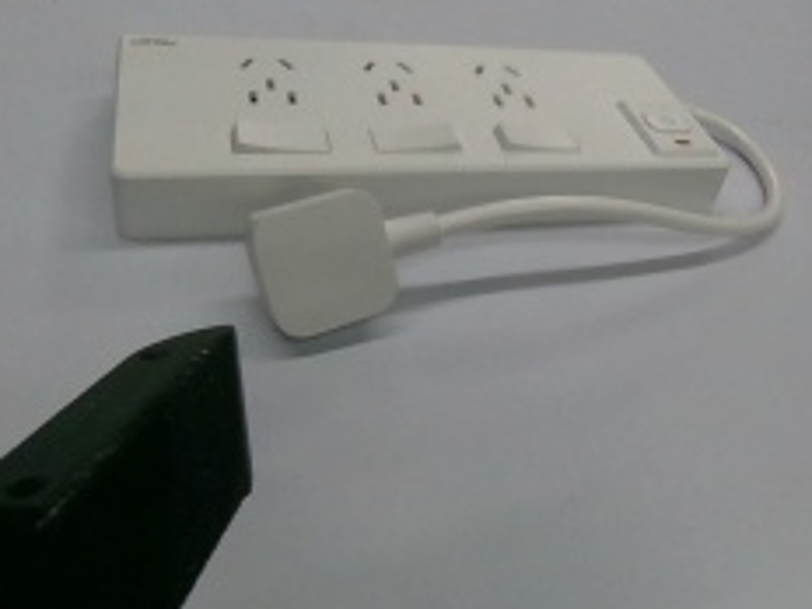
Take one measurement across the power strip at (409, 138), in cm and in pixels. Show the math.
Actual size ≈ 20.7 cm
Edges: (117, 138), (708, 138)
Apparent size = 708 − 117 = 591 px
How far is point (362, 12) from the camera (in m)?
0.37
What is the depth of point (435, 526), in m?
0.18
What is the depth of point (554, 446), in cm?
20.4
